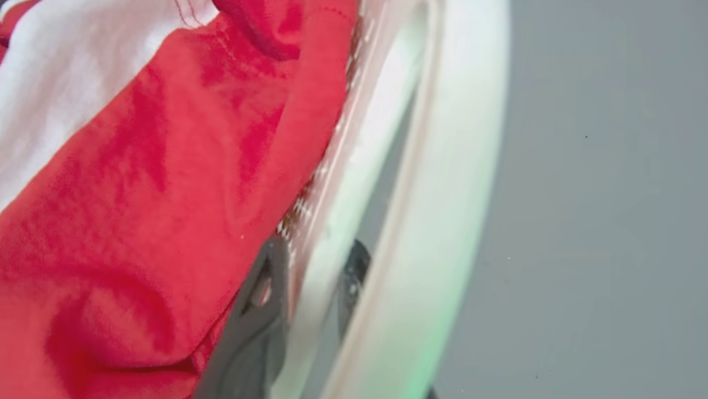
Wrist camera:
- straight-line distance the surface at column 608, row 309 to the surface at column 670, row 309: 3.9 centimetres
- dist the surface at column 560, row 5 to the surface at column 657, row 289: 34.3 centimetres
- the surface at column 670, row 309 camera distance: 26.7 centimetres
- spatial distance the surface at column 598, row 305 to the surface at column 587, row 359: 3.2 centimetres
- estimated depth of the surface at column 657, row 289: 26.8 centimetres
